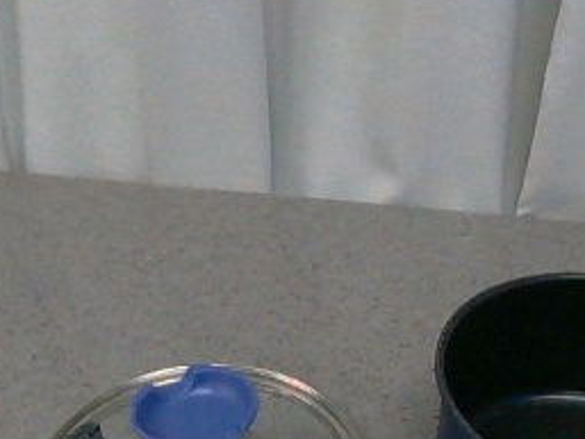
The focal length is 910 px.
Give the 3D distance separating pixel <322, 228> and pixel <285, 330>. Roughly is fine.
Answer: 13 cm
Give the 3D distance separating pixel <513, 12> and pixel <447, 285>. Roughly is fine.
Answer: 20 cm
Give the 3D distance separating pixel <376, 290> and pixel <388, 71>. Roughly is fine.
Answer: 17 cm
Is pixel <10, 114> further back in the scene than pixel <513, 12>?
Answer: yes
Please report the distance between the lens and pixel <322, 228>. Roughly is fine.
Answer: 70 cm
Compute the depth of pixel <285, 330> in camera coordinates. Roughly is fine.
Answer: 59 cm
